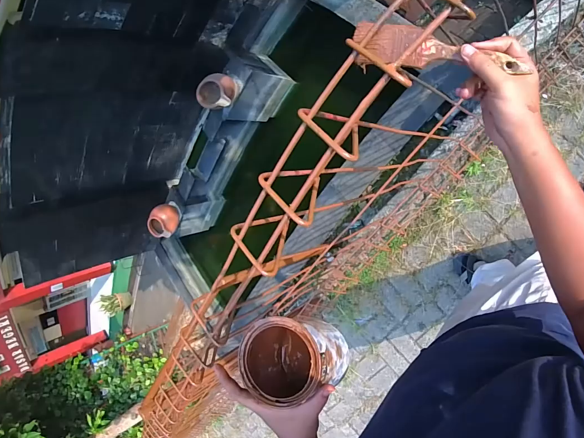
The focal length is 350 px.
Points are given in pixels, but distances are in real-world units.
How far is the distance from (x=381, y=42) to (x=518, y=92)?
0.505 feet

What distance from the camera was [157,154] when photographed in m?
2.574

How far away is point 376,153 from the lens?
1.698m

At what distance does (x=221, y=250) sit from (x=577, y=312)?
133.46 inches

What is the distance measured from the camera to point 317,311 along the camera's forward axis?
5.105ft

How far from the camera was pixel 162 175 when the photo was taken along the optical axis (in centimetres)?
271.8

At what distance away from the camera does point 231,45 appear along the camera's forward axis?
7.228 feet

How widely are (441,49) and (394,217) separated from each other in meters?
1.028

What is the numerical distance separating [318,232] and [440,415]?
5.880ft

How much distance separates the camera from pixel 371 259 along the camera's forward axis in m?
1.424

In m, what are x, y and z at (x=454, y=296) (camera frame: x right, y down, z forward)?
(0.639, 0.304, 1.228)

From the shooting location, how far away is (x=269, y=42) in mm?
2386

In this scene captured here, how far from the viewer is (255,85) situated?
211.4 cm

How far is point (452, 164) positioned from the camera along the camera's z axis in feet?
3.674

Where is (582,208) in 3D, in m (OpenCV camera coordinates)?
(0.279, -0.021, 0.249)

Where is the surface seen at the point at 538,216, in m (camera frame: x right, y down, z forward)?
(0.247, -0.009, 0.285)
